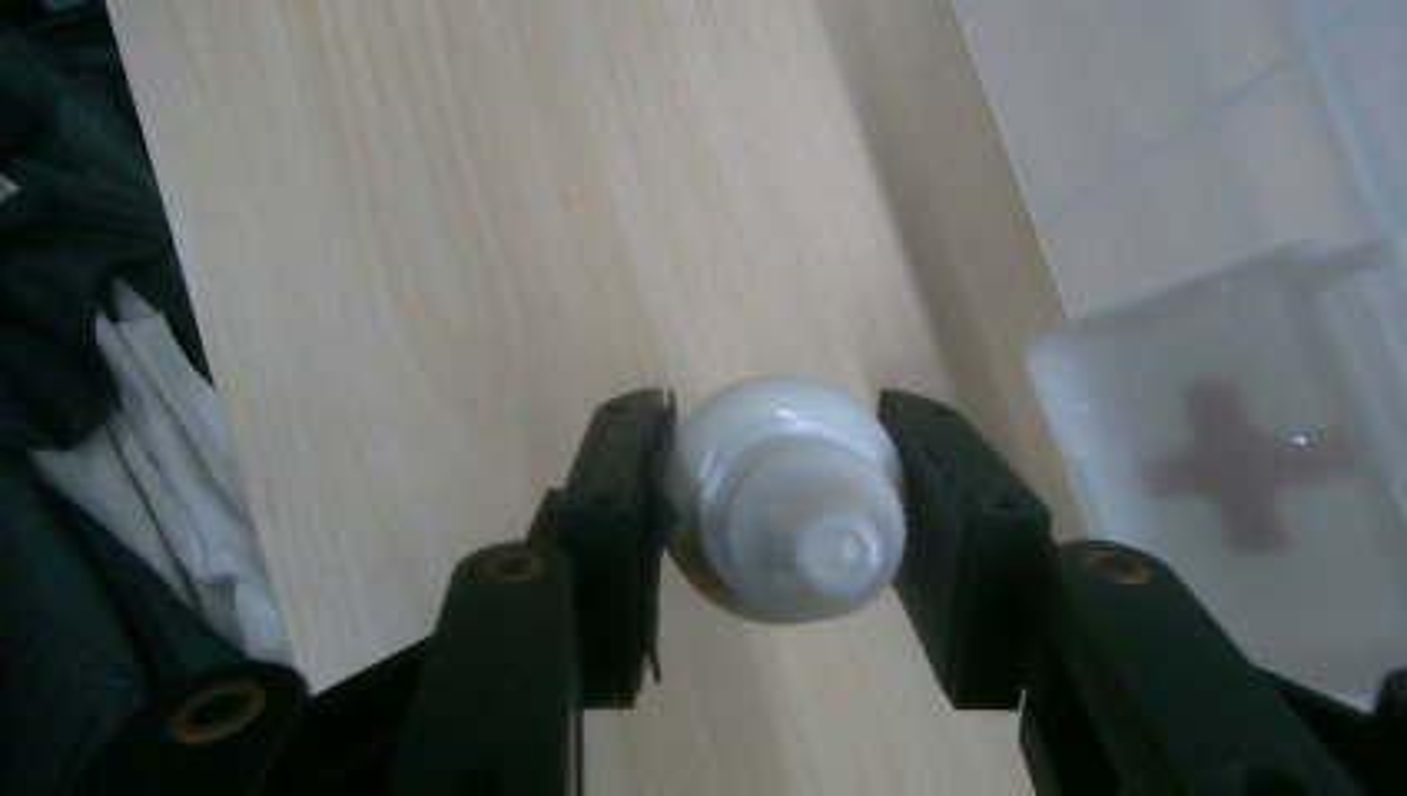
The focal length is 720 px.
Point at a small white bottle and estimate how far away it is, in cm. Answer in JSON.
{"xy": [784, 475], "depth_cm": 7.9}
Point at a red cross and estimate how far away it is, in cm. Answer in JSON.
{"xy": [1239, 465], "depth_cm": 11.9}
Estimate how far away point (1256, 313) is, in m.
0.110
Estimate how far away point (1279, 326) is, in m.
0.108
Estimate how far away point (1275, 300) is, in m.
0.106
